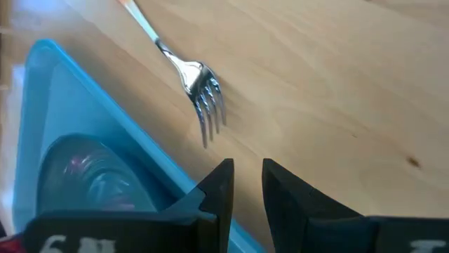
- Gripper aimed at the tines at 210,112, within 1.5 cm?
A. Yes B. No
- B
